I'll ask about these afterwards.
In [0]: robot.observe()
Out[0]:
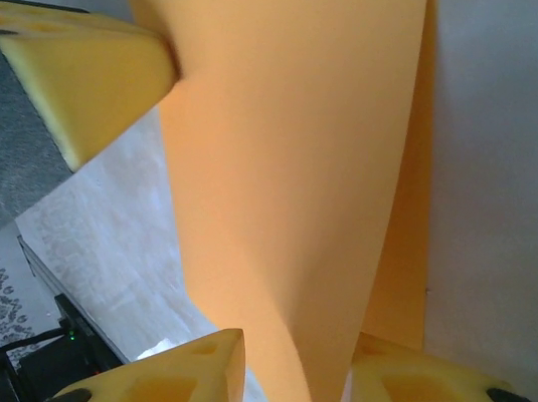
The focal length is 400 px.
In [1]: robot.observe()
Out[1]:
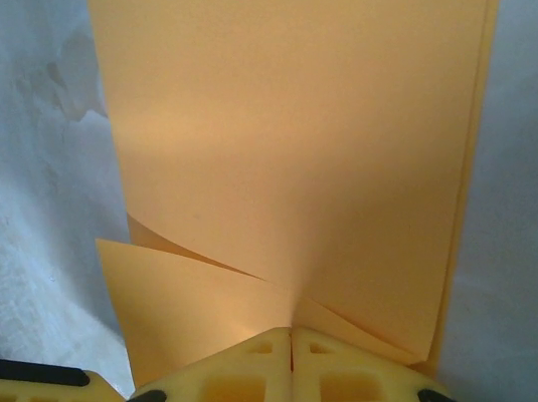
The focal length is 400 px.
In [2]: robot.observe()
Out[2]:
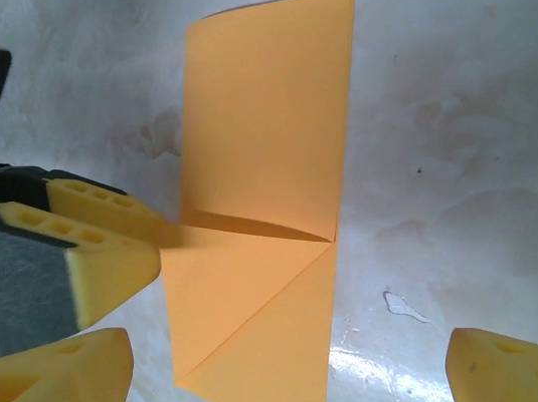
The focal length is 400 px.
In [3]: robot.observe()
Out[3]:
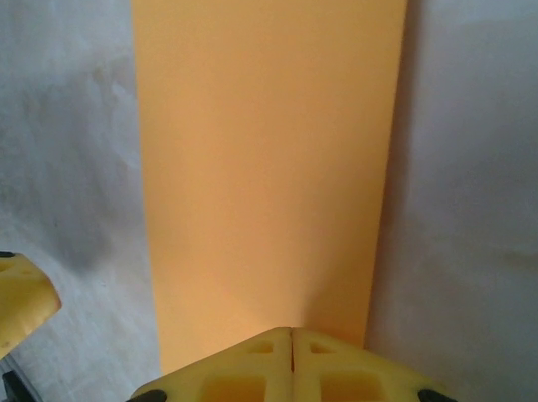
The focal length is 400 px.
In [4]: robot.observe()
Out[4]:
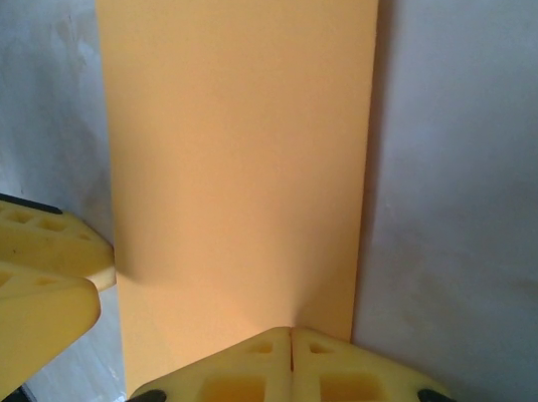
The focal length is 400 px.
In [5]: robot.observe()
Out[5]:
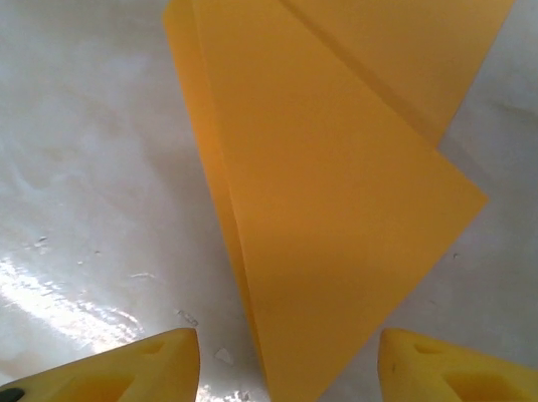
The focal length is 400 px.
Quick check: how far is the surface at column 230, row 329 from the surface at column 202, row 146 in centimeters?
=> 5.8 centimetres
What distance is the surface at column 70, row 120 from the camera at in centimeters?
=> 12.4 centimetres
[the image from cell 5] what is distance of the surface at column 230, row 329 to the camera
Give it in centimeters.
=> 12.5 centimetres
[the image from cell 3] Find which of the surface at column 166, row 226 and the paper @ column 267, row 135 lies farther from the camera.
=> the surface at column 166, row 226
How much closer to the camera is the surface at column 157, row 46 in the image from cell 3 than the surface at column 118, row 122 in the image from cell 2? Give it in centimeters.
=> 13.5 centimetres
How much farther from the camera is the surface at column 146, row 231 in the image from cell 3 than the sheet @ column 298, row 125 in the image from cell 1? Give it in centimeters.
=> 8.4 centimetres
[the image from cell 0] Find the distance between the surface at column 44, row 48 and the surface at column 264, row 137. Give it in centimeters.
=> 5.4 centimetres
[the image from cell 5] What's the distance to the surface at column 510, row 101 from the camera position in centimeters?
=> 12.9 centimetres
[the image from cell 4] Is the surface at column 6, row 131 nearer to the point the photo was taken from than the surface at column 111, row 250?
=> no
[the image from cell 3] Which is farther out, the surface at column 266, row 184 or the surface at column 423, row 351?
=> the surface at column 266, row 184
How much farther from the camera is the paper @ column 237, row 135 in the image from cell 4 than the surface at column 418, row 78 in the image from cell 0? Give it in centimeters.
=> 2.5 centimetres
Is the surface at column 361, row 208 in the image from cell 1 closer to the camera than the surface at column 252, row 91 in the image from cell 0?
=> yes
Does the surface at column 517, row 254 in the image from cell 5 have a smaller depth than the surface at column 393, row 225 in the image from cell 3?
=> no
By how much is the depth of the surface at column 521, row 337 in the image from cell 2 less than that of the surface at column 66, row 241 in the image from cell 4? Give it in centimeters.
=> 3.6 centimetres
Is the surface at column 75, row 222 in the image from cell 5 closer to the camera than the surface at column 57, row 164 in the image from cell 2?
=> yes
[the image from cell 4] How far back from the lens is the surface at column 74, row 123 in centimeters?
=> 15.1 centimetres
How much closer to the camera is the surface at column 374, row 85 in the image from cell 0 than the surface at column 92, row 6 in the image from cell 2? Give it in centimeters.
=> 21.1 centimetres
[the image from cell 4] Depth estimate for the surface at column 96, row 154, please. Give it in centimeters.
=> 14.5 centimetres
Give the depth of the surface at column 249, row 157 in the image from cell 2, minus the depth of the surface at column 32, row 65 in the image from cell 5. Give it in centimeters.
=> 6.0 centimetres
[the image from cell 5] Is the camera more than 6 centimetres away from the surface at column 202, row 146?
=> yes
